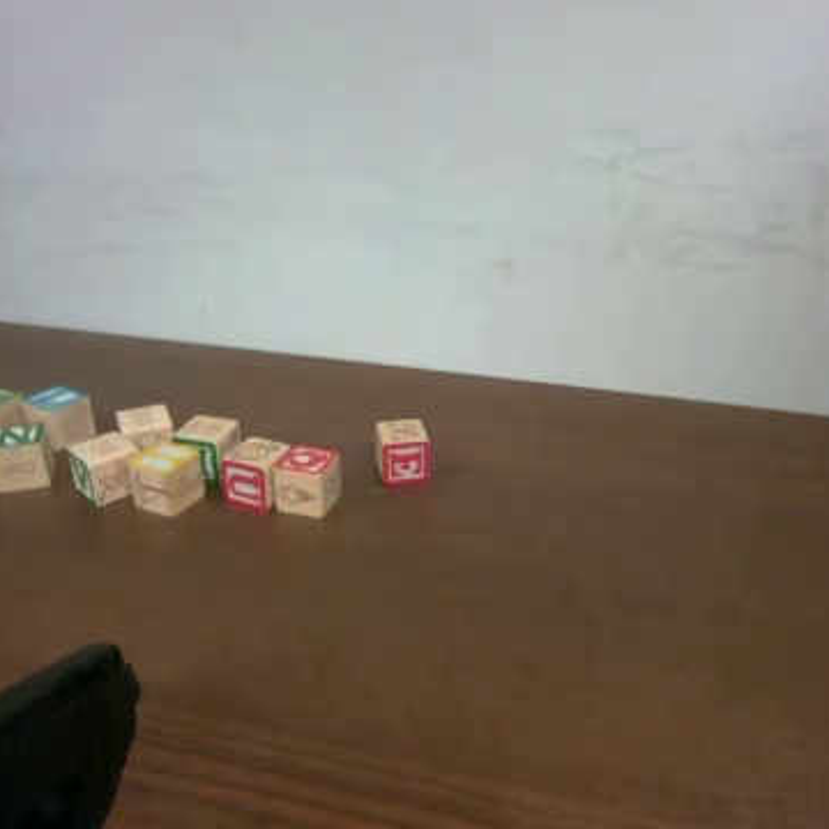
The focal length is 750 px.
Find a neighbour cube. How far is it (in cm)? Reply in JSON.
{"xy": [19, 457], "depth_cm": 44.0}
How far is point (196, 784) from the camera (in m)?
0.279
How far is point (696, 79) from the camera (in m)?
0.513
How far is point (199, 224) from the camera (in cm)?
62.1
